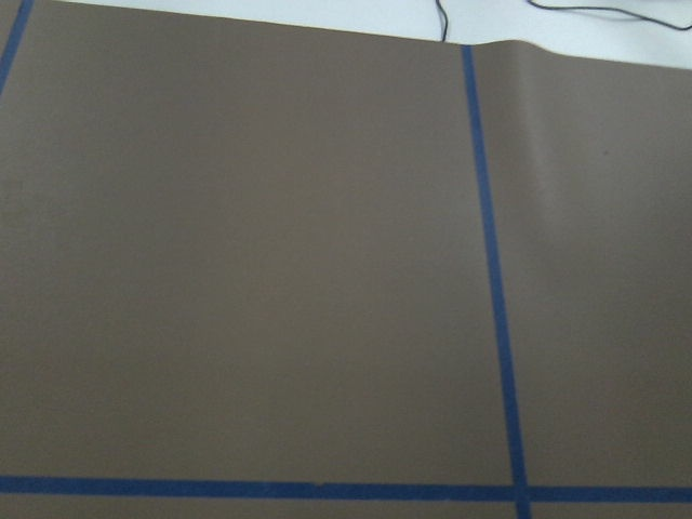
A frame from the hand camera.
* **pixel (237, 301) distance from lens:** 36.0 cm
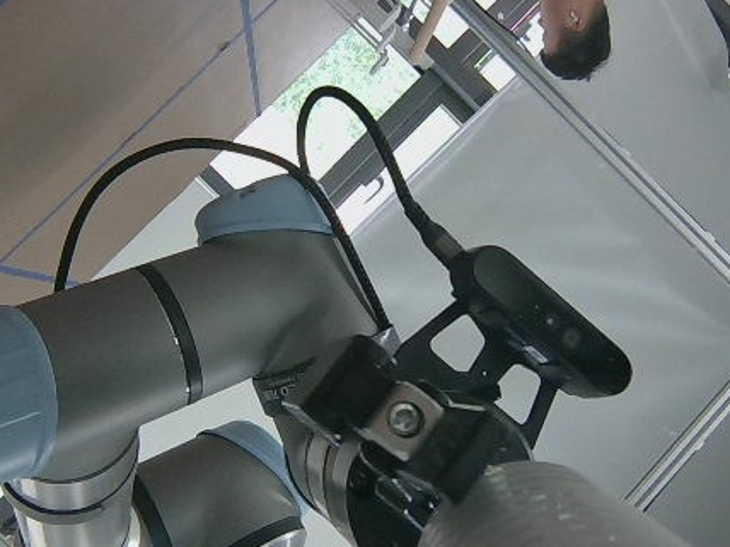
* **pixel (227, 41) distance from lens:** 91.7 cm
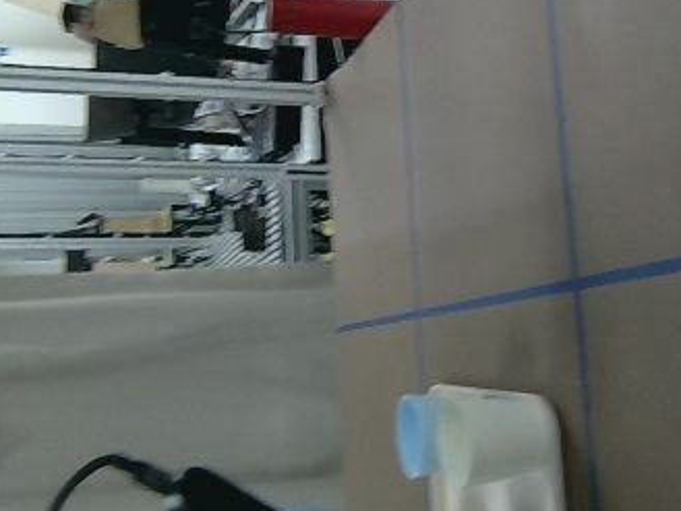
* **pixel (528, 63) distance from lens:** 84.3 cm
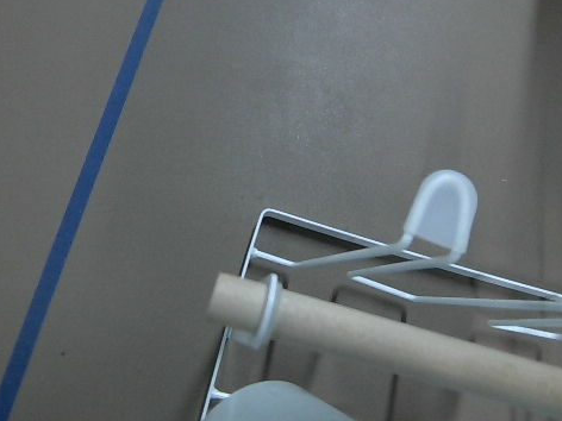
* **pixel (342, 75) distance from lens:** 35.7 cm
